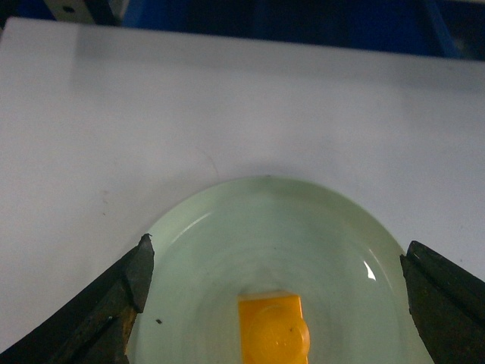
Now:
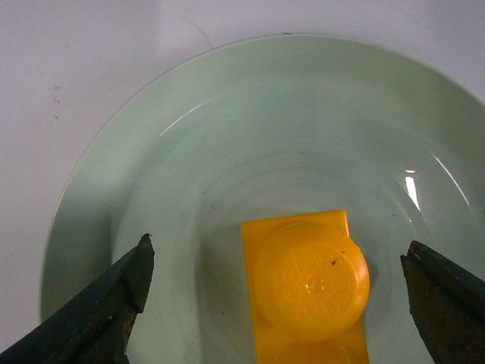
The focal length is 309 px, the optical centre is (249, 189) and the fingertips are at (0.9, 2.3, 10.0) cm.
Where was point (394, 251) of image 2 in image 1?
[334, 317]
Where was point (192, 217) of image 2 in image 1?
[199, 291]
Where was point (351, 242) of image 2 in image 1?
[300, 318]
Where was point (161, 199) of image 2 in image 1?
[178, 277]
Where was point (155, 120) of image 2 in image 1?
[178, 225]
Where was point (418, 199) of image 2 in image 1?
[351, 282]
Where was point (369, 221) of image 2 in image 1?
[318, 297]
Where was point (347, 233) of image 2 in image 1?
[300, 310]
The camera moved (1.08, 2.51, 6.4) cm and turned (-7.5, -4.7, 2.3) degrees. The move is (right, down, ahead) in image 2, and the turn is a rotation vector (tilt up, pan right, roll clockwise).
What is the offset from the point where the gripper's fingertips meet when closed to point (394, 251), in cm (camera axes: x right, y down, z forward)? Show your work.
In image 1: (334, 317)
Lens distortion: small
Corrected for the turn = (334, 317) rotated by (7.5, 4.7, -2.3) degrees = (362, 271)
Parallax in x = 362 − 394 = -32 px
Pixels from centre = 362 − 249 = 113 px
Depth = (focal length × move right − pixels from centre × move ahead) ÷ parallax = (309 × 1.08 − 113 × 6.4) ÷ (-32) = (333.72 − 723.2) ÷ (-32) = -389.48 ÷ (-32) = 12.2 cm
Right of the camera = (x − centre x) × depth ÷ focal length = (394 − 249) × 12.2 ÷ 309 = 5.7 cm
Down from the camera = (y − centre y) × depth ÷ focal length = (251 − 189) × 12.2 ÷ 309 = 2.4 cm
From the fingertips = (right, down, depth) − fingertips = (5.7, 2.4, 12.2) − (0.9, 2.3, 10.0) = (4.8, 0.1, 2.2) cm
Would closing now pinch that exact spot? no
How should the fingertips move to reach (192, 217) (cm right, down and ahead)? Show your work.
In image 1: (199, 291)
Lens distortion: small
Corrected for the turn = (199, 291) rotated by (7.5, 4.7, -2.3) degrees = (229, 248)
Parallax in x = 229 − 192 = 37 px
Pixels from centre = 229 − 249 = -20 px
Depth = (focal length × move right − pixels from centre × move ahead) ÷ parallax = (309 × 1.08 − (-20) × 6.4) ÷ 37 = (333.72 − (-128)) ÷ 37 = 461.72 ÷ 37 = 12.5 cm
Right of the camera = (x − centre x) × depth ÷ focal length = (192 − 249) × 12.5 ÷ 309 = -2.3 cm
Down from the camera = (y − centre y) × depth ÷ focal length = (217 − 189) × 12.5 ÷ 309 = 1.1 cm
From the fingertips = (right, down, depth) − fingertips = (-2.3, 1.1, 12.5) − (0.9, 2.3, 10.0) = (-3.2, -1.2, 2.5) cm
Would closing now pinch that exact spot? no
